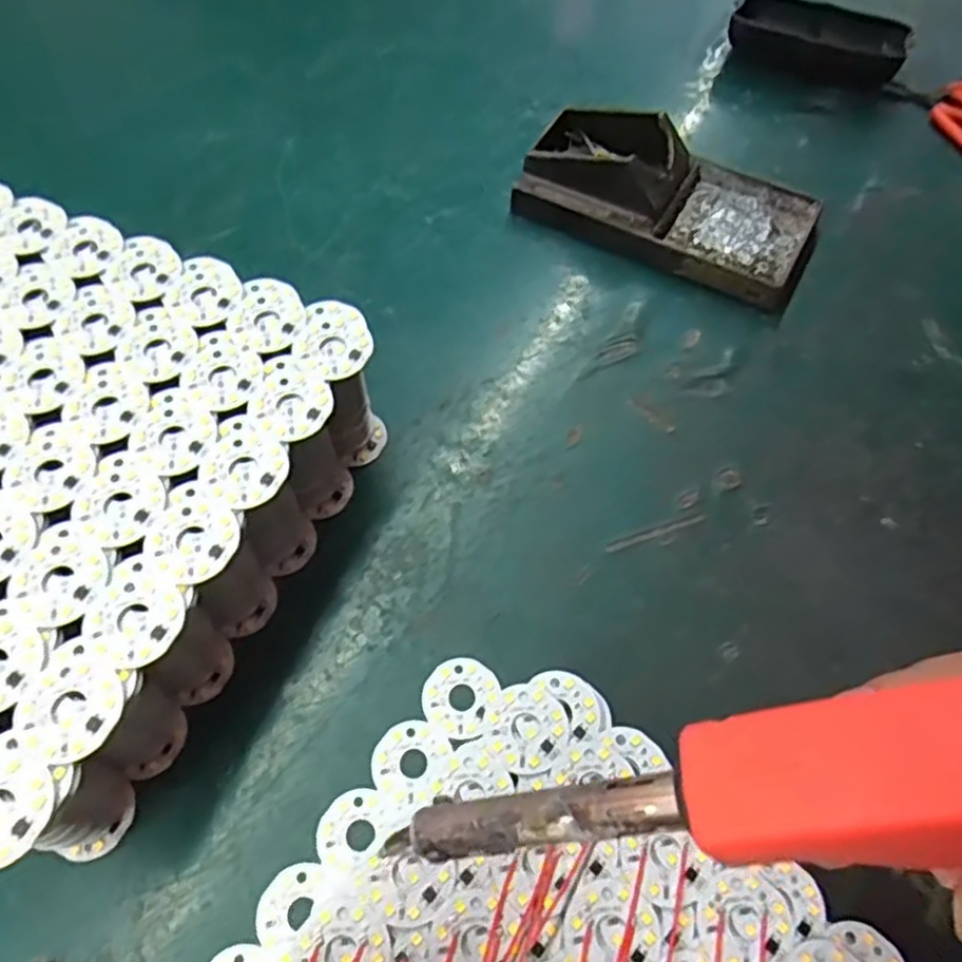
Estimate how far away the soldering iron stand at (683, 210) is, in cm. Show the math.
Opposite edges: (536, 142), (813, 251)
Physical span: about 16.4 cm
Span in the image = sqrt((813 - 536)^2 + (251 - 142)^2) = 298 px
Focal length: about 730 px
Depth = focal length * physical span / span in the image = 730 * 16.4 / 298 = 40.2 cm
